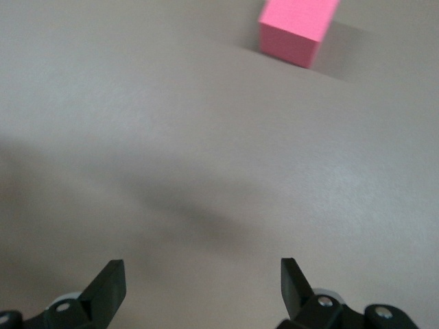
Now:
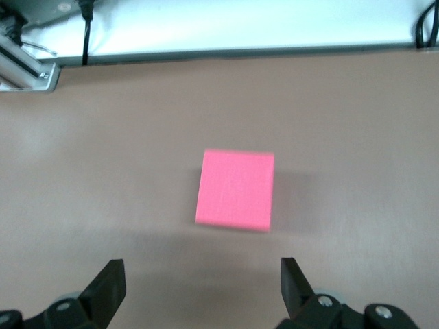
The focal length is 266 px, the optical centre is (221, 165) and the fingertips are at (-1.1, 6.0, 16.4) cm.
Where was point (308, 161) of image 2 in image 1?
[365, 19]
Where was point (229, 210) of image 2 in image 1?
[290, 18]
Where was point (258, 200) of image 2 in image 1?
[317, 15]
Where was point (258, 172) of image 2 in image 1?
out of view
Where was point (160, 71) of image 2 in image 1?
out of view
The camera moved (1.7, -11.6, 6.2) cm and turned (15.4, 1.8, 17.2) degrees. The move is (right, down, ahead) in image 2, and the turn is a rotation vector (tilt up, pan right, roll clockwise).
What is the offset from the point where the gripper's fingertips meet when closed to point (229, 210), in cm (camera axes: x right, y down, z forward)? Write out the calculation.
Same point in image 1: (290, 18)
Lens distortion: small
With the camera's turn undone = (290, 18) rotated by (-15.4, -1.8, -17.2) degrees = (243, 90)
Parallax in y = 90 - 210 = -120 px
Pixels from centre = 90 - 165 = -75 px
Depth = (focal length * move down - pixels from centre * move ahead) / parallax = (266 * (-11.6) - (-75) * 6.2) / (-120) = (-3085.6 - (-465)) / (-120) = -2620.6 / (-120) = 21.8 cm
Right of the camera = (x - centre x) * depth / focal length = (229 - 221) * 21.8 / 266 = 0.7 cm
Down from the camera = (y - centre y) * depth / focal length = (210 - 165) * 21.8 / 266 = 3.7 cm
Offset = (right, down, depth) - fingertips = (0.7, 3.7, 21.8) - (-1.1, 6.0, 16.4) = (1.8, -2.3, 5.4) cm
Between the fingers? no
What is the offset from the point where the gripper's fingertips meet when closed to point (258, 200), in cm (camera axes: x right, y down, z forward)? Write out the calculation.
Same point in image 1: (317, 15)
Lens distortion: small
With the camera's turn undone = (317, 15) rotated by (-15.4, -1.8, -17.2) degrees = (265, 81)
Parallax in y = 81 - 200 = -119 px
Pixels from centre = 81 - 165 = -84 px
Depth = (focal length * move down - pixels from centre * move ahead) / parallax = (266 * (-11.6) - (-84) * 6.2) / (-119) = (-3085.6 - (-520.8)) / (-119) = -2564.8 / (-119) = 21.6 cm
Right of the camera = (x - centre x) * depth / focal length = (258 - 221) * 21.6 / 266 = 3.0 cm
Down from the camera = (y - centre y) * depth / focal length = (200 - 165) * 21.6 / 266 = 2.8 cm
Offset = (right, down, depth) - fingertips = (3.0, 2.8, 21.6) - (-1.1, 6.0, 16.4) = (4.1, -3.2, 5.2) cm
Between the fingers? no
